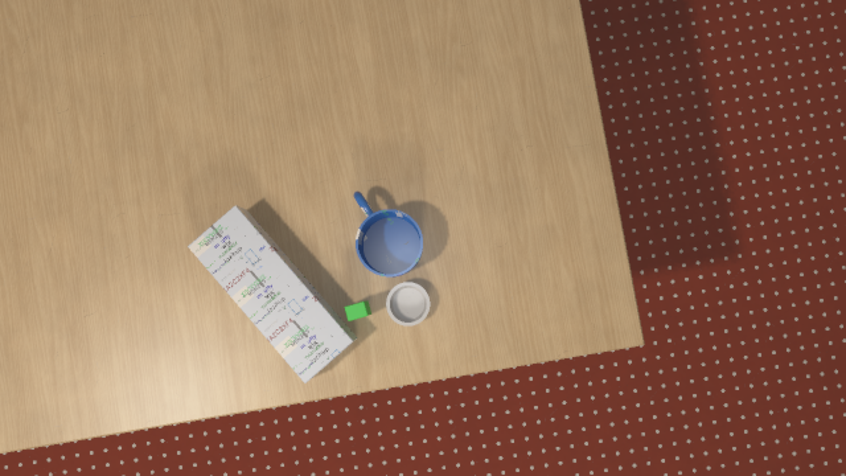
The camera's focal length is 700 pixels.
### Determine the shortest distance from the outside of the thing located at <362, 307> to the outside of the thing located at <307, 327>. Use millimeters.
10

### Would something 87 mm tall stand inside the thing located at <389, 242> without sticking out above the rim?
No.

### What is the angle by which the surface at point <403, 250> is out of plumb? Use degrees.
90

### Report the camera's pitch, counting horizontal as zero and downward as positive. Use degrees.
86

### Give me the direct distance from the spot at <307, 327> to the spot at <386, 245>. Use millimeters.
136

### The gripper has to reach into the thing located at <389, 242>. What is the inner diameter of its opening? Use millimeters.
70

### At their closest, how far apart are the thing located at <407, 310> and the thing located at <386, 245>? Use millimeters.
9

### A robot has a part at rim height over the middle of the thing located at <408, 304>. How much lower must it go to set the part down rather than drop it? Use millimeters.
17

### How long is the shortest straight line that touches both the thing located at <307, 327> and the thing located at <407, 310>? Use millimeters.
47

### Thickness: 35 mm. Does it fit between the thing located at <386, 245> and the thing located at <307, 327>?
Yes.

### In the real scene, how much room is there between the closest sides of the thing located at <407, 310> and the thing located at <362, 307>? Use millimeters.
20

